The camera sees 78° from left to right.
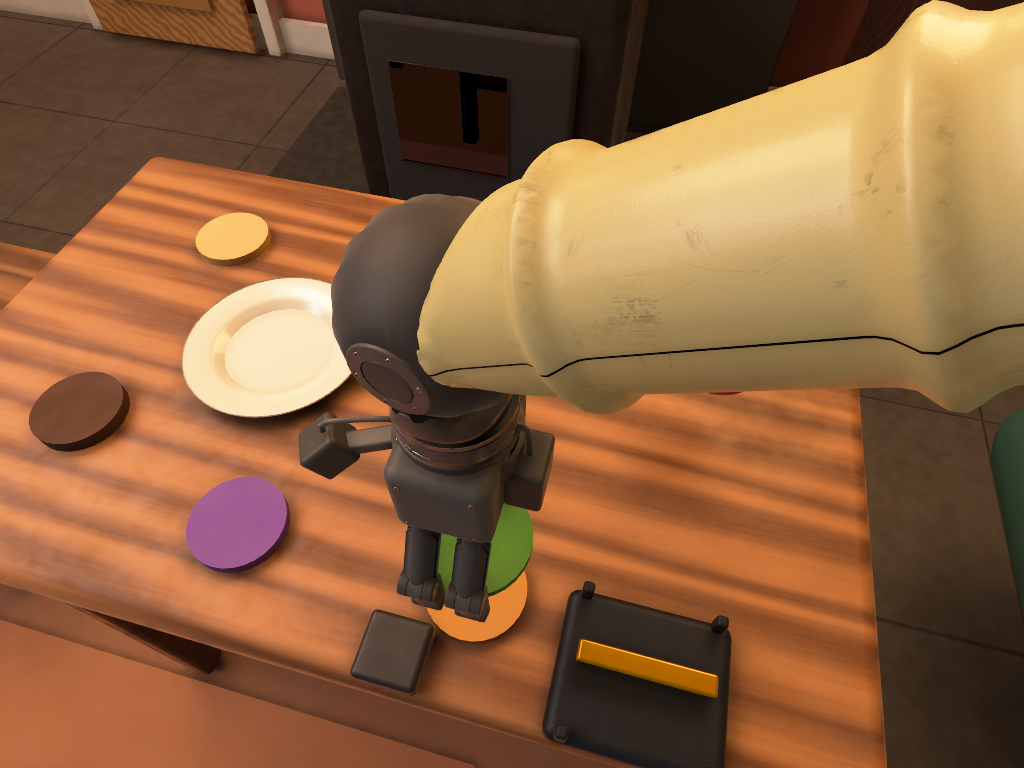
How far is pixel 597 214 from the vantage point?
0.16 meters

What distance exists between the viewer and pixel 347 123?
225.4 centimetres

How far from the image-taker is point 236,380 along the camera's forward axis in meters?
0.68

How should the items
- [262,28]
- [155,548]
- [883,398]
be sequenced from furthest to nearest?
[262,28] > [883,398] > [155,548]

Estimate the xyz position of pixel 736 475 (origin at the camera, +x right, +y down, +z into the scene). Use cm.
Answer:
(22.3, 9.1, 62.5)

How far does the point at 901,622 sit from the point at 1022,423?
19.53 inches

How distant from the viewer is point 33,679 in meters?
1.24

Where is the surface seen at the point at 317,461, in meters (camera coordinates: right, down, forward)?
(-0.100, 0.040, 0.324)

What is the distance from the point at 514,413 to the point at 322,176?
2.02 m

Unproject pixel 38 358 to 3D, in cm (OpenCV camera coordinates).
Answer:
(-52.9, -2.9, 70.3)

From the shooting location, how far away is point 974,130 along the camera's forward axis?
0.339 ft

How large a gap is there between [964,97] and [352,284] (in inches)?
6.87

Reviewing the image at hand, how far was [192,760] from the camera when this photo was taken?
1160 millimetres

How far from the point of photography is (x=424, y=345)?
0.21m

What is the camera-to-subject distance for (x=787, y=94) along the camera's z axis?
0.444 feet

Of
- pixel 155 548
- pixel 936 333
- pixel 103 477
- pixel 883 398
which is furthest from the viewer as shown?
pixel 883 398

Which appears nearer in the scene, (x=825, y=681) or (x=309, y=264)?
(x=825, y=681)

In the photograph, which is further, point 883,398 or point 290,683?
point 883,398

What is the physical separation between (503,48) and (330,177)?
0.95 metres

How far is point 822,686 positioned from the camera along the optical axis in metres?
0.51

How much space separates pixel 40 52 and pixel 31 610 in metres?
2.55

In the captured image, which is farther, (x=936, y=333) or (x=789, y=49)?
(x=789, y=49)

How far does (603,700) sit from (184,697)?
1.08m
